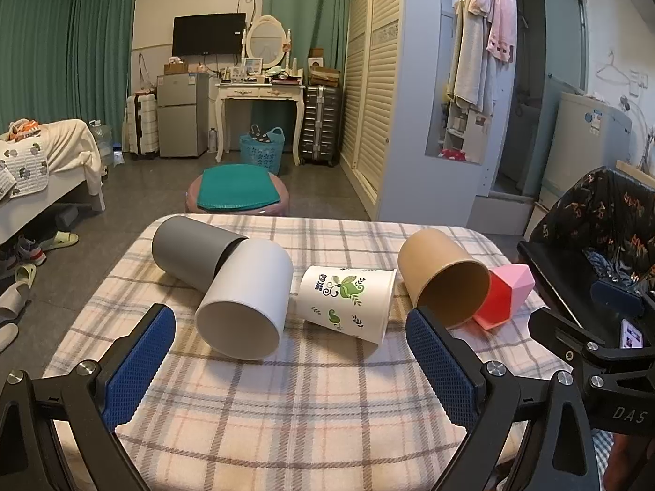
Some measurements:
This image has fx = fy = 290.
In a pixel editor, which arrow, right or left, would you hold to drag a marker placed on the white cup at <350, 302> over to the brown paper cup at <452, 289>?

right

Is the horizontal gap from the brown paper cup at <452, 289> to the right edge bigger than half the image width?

no

